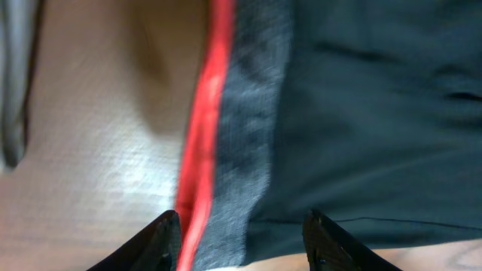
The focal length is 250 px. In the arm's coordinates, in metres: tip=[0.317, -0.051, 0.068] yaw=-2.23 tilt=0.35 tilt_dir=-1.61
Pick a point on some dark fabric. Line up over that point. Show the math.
Dark fabric: pixel (377, 150)
Going straight down, the gripper lands at: (211, 161)
Offset right in the image ≈ 0.139 m
Offset up in the image ≈ -0.005 m (measured parallel to the ground, though from here the point appears above the landing spot)
Image right, in the arm's axes = (cos(yaw), sin(yaw)) = (cos(-2.23), sin(-2.23)) = (-0.612, -0.790)
Image up, in the arm's axes = (-sin(yaw), cos(yaw)) = (0.790, -0.612)
Move = offset right * image right + offset up * image up = 0.139 * (-0.612, -0.790) + (-0.005) * (0.790, -0.612) = (-0.089, -0.107) m
New position = tip + move = (0.317, -0.051) + (-0.089, -0.107) = (0.228, -0.158) m
Length of the move = sqrt((-0.089)^2 + (-0.107)^2) = 0.139 m
Lined up already (within 0.02 m)? 0.139 >= 0.02, so no
